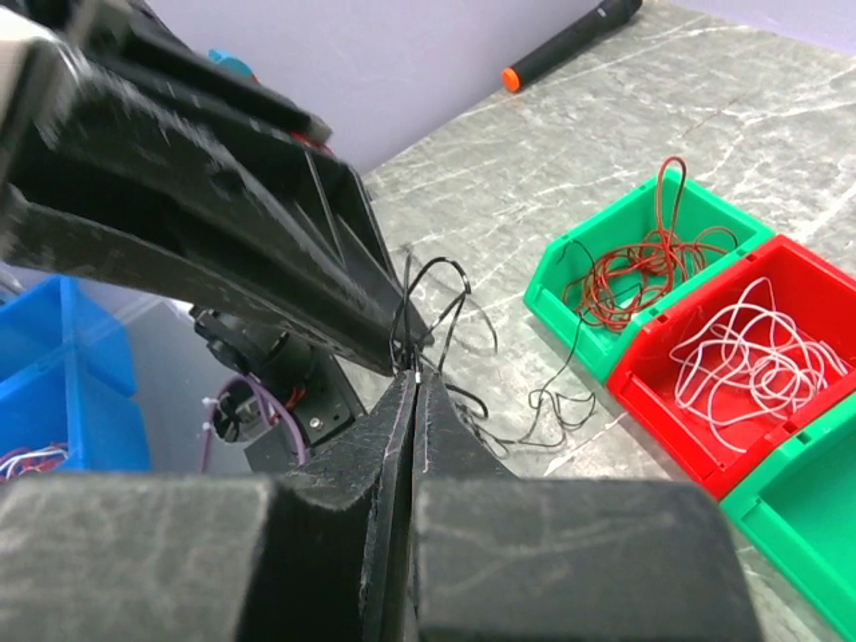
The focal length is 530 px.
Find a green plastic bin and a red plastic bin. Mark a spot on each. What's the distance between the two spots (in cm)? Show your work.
Green plastic bin: at (625, 221), depth ≈ 49.7 cm
Red plastic bin: at (816, 293), depth ≈ 40.3 cm
Difference in the image plane ≈ 13.7 cm
Depth difference = 49.7 − 40.3 = 9.4 cm
Straight-line distance = √(difference in the image plane² + depth difference²) = √(13.7² + 9.4²) = 16.6 cm
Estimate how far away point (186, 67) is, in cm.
15.9
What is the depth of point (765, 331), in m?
0.44
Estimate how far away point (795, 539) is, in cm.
32.7
